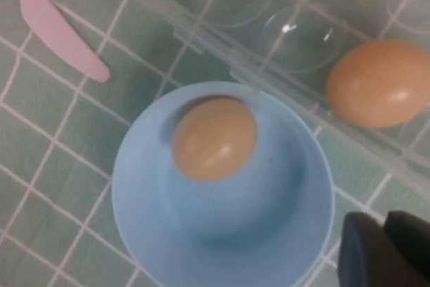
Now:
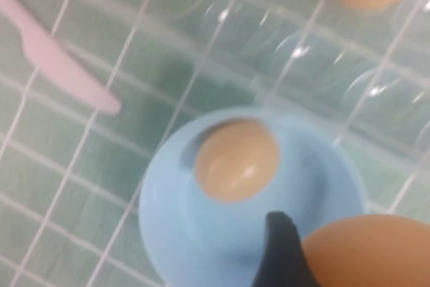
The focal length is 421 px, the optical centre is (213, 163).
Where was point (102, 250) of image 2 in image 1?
[82, 221]
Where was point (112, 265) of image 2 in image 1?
[91, 237]
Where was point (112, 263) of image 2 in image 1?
[91, 235]
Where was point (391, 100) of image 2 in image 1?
hidden
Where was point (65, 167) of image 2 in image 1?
[52, 134]
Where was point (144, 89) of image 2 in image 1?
[133, 60]
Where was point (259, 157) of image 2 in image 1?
[235, 134]
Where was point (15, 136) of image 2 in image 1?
[7, 99]
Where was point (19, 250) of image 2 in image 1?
[4, 214]
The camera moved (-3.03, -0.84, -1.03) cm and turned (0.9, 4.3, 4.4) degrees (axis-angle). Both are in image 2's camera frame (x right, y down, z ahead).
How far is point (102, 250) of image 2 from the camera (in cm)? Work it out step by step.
Same point in image 1: (82, 221)
Lens distortion: small
Corrected for the turn = (82, 221) rotated by (-0.9, -4.3, -4.4) degrees = (51, 241)
Disparity in x = 51 - 102 = -51 px
Pixels from centre = 51 - 213 = -162 px
Depth = (focal length × move right - pixels from centre × move ahead) / disparity = (421 × (-3.03) - (-162) × (-1.03)) / (-51) = (-1275.63 - 166.86) / (-51) = -1442.49 / (-51) = 28.3 cm
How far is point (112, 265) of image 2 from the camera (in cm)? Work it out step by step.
Same point in image 1: (91, 237)
Lens distortion: small
Corrected for the turn = (91, 237) rotated by (-0.9, -4.3, -4.4) degrees = (62, 256)
Disparity in x = 62 - 112 = -50 px
Pixels from centre = 62 - 213 = -151 px
Depth = (focal length × move right - pixels from centre × move ahead) / disparity = (421 × (-3.03) - (-151) × (-1.03)) / (-50) = (-1275.63 - 155.53) / (-50) = -1431.16 / (-50) = 28.6 cm
